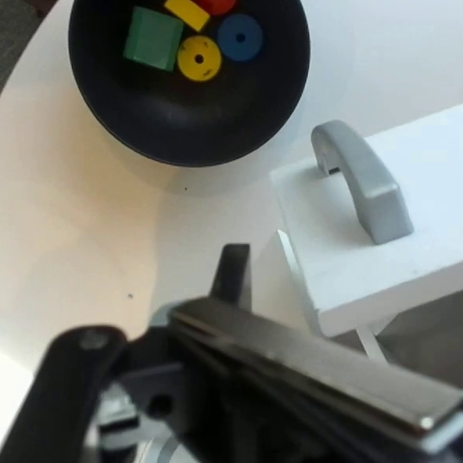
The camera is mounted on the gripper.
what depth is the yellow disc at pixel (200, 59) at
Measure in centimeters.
about 46.1 cm
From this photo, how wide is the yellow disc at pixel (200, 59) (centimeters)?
about 3.5 cm
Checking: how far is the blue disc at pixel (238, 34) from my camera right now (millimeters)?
about 457 mm
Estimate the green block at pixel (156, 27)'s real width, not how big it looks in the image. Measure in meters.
about 0.037 m
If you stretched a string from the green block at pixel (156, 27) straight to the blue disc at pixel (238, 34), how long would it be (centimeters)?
about 6.5 cm
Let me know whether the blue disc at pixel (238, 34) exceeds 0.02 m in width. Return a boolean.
true
